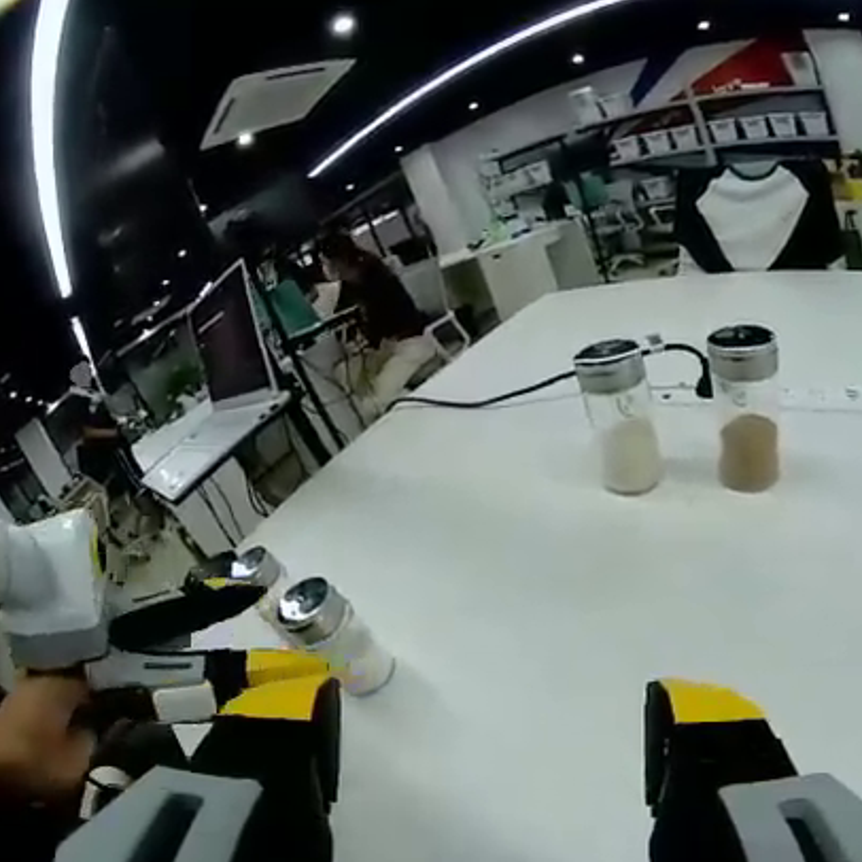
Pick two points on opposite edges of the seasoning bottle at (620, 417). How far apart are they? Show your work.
Real size ≈ 4.8 cm
Endpoints: (592, 424), (650, 410)
Size in the image = sqrt((650 - 592)^2 + (424 - 410)^2) = 60 px
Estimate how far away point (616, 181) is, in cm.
391.8
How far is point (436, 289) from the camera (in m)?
2.301
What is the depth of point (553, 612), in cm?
30.4
